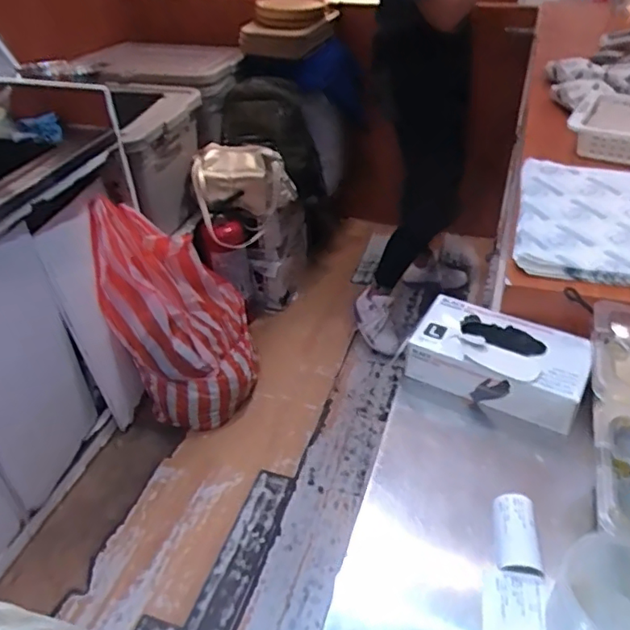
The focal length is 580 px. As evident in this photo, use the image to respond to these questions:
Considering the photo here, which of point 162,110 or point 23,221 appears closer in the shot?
point 23,221

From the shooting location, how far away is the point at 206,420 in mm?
1722

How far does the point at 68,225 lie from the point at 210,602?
3.164ft

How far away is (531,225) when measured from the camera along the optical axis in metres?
0.813

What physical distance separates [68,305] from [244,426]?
2.022 feet

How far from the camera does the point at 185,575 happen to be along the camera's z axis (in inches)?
55.35

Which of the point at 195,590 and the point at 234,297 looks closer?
the point at 195,590

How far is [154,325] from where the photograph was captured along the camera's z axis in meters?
1.664

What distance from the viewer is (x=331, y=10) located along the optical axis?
6.149 ft

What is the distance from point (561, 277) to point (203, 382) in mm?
1146

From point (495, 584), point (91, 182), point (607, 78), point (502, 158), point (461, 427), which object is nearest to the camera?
point (495, 584)

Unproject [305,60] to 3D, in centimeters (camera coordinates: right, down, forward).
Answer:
(-3.4, -89.4, 203.7)

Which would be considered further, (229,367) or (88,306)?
(229,367)

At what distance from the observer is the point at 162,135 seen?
5.285 ft

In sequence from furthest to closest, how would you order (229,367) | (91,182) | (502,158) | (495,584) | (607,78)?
(502,158) → (229,367) → (91,182) → (607,78) → (495,584)

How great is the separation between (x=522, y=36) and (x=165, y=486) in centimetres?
180.1

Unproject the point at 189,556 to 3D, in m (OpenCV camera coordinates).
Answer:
(-0.311, 0.601, 1.449)

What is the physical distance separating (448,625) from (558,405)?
0.280 meters

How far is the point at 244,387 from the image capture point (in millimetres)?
1767

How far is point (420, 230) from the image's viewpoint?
5.801 feet

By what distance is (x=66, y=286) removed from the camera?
4.725 ft

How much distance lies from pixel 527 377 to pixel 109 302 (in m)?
1.217

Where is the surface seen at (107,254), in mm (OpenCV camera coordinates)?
(-563, -164, 1578)
